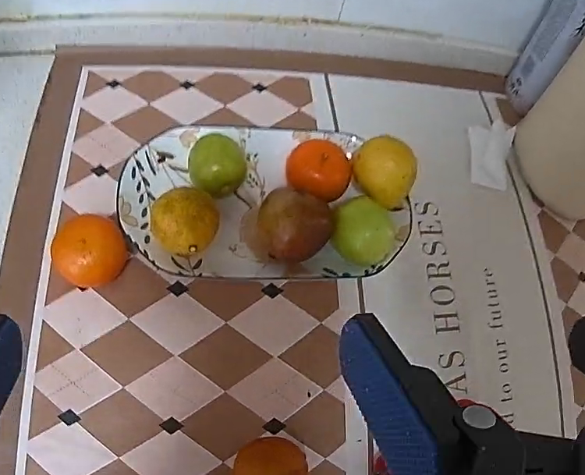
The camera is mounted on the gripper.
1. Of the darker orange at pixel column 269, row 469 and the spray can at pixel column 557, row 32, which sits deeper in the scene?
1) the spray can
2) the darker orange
1
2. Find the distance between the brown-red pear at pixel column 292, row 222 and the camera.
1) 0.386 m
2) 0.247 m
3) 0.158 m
1
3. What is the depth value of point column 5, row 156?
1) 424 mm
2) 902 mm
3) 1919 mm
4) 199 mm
1
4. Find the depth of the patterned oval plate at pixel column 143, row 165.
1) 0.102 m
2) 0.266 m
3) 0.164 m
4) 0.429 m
4
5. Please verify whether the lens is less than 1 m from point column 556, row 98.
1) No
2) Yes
2
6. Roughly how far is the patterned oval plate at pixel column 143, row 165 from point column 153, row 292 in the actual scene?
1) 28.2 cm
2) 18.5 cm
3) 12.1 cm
3
